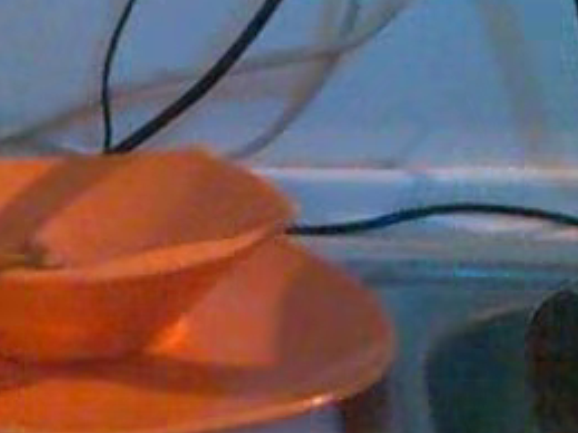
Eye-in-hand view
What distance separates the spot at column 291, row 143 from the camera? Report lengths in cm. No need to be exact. ~54 centimeters
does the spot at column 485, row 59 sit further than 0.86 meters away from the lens No
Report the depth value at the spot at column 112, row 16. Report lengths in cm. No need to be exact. ~50 centimeters
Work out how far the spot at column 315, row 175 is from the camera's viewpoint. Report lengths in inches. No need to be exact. ~21 inches
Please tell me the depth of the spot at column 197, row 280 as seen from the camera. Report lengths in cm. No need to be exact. ~33 centimeters
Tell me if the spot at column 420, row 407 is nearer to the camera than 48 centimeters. Yes
